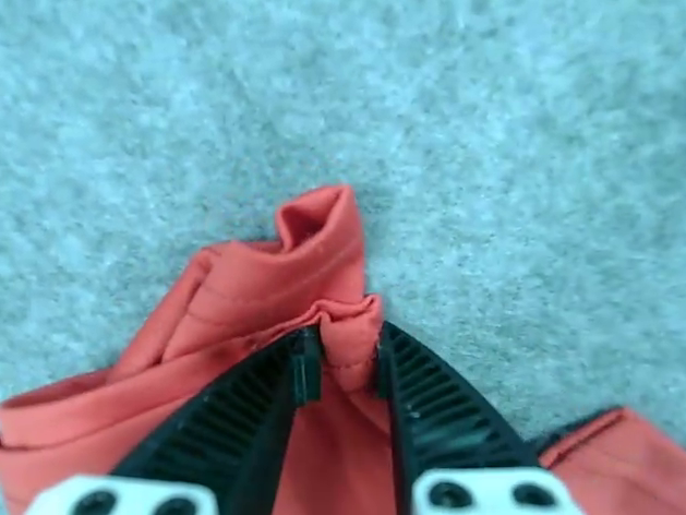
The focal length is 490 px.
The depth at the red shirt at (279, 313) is 115 mm.
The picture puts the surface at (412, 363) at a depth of 106 mm.
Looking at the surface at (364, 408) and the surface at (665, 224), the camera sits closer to the surface at (665, 224).
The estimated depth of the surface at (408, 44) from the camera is 91 mm.
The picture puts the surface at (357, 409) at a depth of 126 mm.
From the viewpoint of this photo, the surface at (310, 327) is 117 mm away.
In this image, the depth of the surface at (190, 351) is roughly 117 mm.
